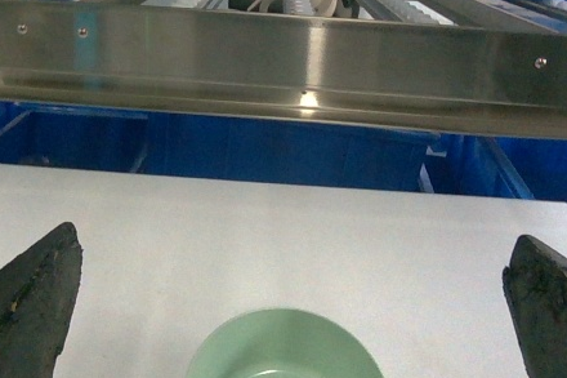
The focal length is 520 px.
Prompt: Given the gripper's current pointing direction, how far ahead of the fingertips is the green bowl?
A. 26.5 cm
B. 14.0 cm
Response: B

